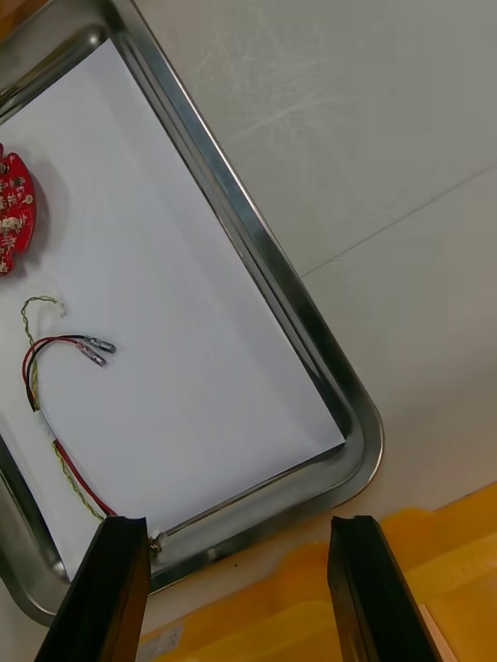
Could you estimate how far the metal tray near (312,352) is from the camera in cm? Relative to the camera, the metal tray near (312,352) sits at a depth of 23.8 centimetres.
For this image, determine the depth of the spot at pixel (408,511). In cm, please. The distance from the camera to the spot at pixel (408,511) is 24.5 centimetres.
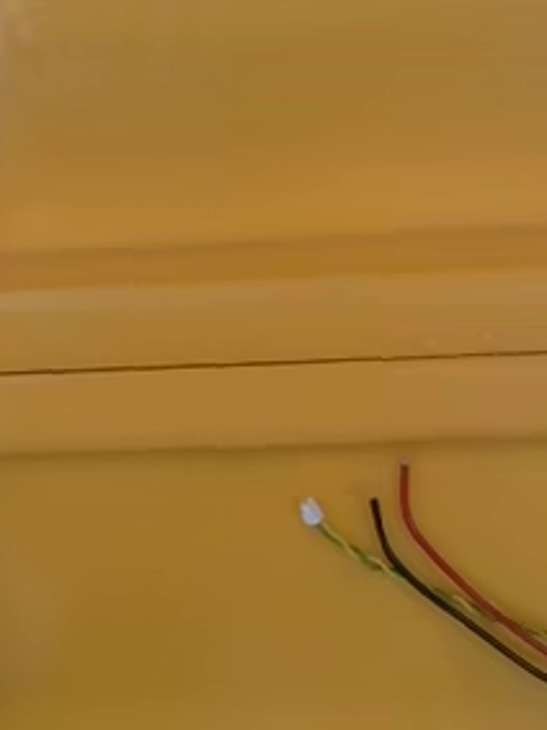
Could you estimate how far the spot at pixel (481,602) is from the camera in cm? Relative to the camera, the spot at pixel (481,602) sits at a depth of 25.7 centimetres.
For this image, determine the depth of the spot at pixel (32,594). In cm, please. The distance from the camera to the spot at pixel (32,594) is 26.0 centimetres.
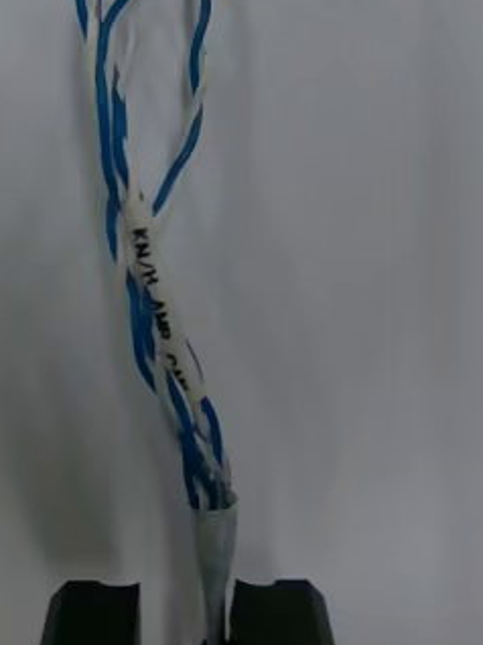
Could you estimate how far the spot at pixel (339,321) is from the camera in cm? Relative to the camera, the spot at pixel (339,321) sits at a depth of 10.9 centimetres.
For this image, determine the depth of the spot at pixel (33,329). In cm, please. The distance from the camera to the spot at pixel (33,329) is 10.7 centimetres.
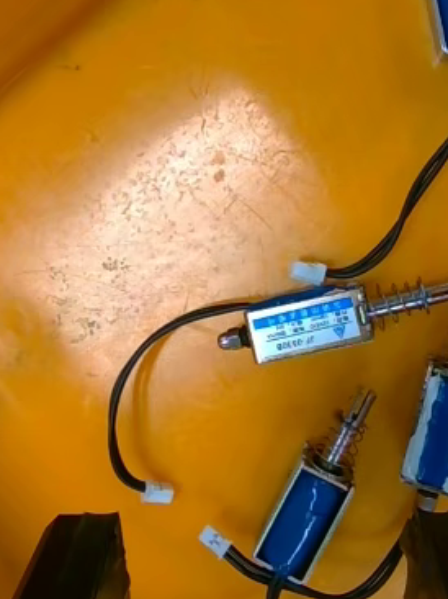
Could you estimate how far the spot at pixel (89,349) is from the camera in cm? Relative to the camera, the spot at pixel (89,349) sits at a depth of 18.7 centimetres.
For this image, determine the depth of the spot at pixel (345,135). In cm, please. The distance from the camera to the spot at pixel (345,135) is 16.0 centimetres.
